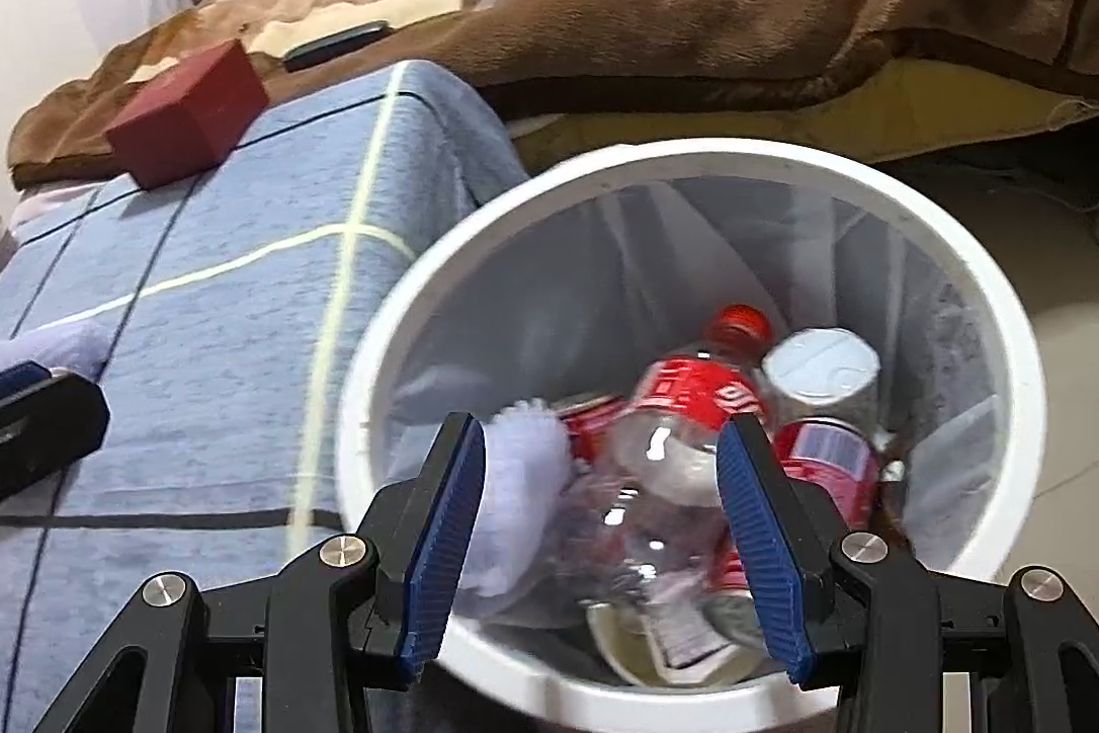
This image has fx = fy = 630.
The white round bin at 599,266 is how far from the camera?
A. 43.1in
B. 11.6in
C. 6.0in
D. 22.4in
B.

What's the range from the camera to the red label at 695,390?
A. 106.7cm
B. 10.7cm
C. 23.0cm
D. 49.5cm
C.

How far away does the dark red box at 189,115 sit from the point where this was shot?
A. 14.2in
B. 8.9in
A.

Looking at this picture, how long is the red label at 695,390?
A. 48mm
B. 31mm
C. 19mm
A.

